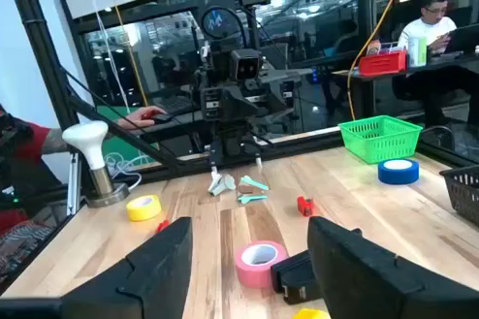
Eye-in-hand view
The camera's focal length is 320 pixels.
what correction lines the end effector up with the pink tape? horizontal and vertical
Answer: right: 1 inch and down: 6 inches
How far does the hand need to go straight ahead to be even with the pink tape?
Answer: about 9 inches
